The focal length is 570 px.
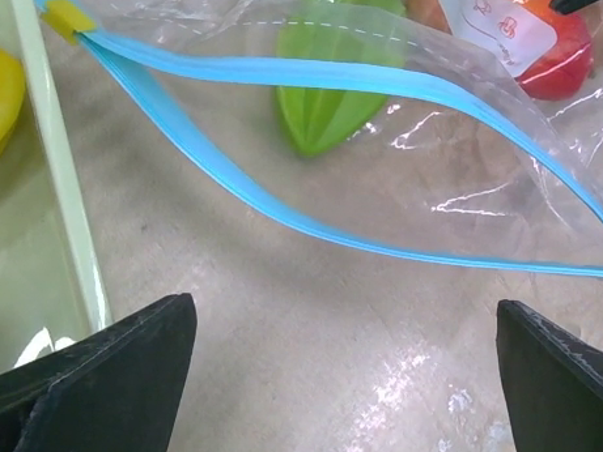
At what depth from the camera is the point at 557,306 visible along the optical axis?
27.9 centimetres

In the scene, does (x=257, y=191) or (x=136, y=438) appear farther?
(x=257, y=191)

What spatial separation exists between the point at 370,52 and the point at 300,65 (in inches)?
2.41

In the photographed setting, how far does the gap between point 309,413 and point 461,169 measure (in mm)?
144

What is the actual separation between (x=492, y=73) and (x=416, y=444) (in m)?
0.16

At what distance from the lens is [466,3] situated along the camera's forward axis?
0.24 m

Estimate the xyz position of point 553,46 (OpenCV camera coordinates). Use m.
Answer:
(0.118, -0.084, 0.249)

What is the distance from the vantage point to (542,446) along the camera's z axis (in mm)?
103

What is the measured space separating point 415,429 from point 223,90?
17.5 centimetres

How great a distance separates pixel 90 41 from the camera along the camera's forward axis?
19.5 centimetres

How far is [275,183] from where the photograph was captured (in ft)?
0.85

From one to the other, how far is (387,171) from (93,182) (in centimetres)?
13.2

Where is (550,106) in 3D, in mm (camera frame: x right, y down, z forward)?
(127, -61, 274)

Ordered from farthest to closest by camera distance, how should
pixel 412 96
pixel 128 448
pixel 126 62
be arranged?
pixel 126 62
pixel 412 96
pixel 128 448

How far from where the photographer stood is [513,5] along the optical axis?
0.25m

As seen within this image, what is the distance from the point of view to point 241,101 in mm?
266

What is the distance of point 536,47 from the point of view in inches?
9.75

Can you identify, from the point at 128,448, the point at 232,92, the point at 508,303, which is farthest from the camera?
the point at 232,92

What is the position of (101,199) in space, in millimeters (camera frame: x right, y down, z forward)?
(-79, -11, 238)

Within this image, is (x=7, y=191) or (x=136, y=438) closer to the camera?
(x=136, y=438)

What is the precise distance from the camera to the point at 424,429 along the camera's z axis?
0.800 ft

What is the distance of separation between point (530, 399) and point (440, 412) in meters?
0.15

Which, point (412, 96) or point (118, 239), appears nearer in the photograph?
point (412, 96)
